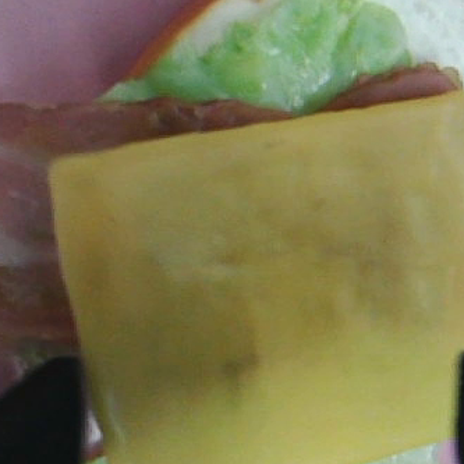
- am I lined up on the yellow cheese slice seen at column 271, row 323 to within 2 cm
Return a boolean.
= True
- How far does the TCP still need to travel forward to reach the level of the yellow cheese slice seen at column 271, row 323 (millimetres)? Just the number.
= 11
